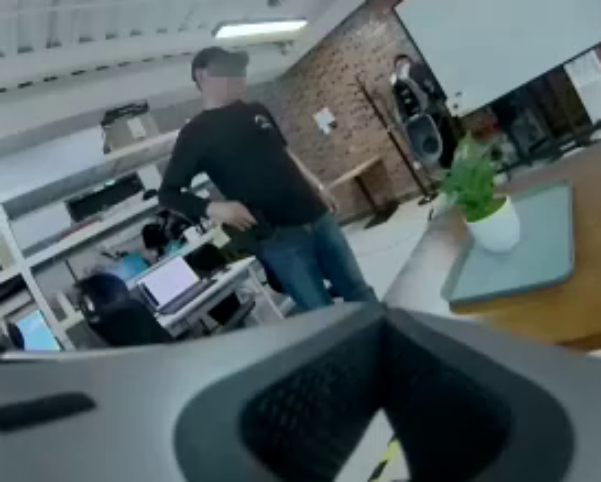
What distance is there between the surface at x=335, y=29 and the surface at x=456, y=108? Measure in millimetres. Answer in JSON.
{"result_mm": 2814}

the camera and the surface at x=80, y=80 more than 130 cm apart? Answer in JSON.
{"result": true}

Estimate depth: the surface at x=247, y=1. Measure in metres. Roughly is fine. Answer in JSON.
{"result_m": 3.16}

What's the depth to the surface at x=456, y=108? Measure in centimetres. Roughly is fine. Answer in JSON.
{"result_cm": 194}

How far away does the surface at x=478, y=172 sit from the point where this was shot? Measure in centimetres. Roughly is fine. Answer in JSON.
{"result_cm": 50}

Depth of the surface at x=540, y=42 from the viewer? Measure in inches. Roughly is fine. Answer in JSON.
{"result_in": 55}

